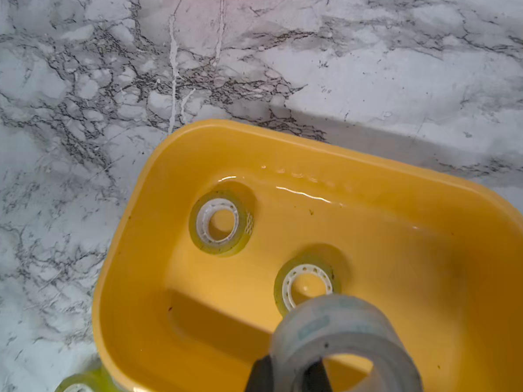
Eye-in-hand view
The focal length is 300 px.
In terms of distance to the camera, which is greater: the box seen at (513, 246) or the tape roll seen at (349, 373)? The tape roll
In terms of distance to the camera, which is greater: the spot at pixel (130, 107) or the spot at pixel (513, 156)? The spot at pixel (130, 107)
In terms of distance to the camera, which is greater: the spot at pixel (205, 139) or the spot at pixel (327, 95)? The spot at pixel (327, 95)
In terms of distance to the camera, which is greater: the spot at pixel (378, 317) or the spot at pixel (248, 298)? The spot at pixel (248, 298)
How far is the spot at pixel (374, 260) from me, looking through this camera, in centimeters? ~21.6 centimetres
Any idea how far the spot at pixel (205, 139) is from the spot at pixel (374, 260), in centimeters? ~15.0 centimetres
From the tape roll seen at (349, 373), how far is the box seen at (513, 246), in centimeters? ~13.1 centimetres
